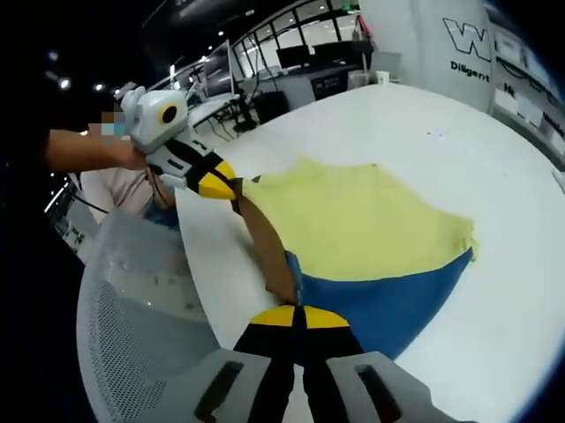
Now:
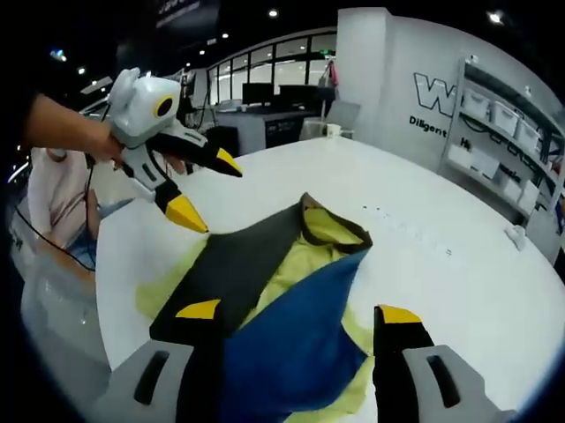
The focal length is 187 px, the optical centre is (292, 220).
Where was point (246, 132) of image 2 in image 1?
[294, 93]
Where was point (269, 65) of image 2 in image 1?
[295, 30]
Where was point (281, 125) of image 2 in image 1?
[327, 82]
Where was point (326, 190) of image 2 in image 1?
[392, 122]
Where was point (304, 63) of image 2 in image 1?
[329, 21]
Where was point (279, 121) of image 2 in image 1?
[324, 78]
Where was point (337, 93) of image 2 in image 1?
[374, 45]
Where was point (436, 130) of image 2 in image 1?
[479, 75]
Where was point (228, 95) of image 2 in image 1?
[262, 65]
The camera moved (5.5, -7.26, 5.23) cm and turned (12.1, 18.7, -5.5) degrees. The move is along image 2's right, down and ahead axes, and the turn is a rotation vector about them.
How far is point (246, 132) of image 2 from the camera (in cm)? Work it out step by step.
Match in image 1: (294, 93)
Lens distortion: too large to triangulate
Depth by eye ≈ 211.8 cm
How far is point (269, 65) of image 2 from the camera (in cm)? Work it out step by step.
Match in image 1: (295, 30)
Lens distortion: too large to triangulate
Depth by eye ≈ 323.2 cm
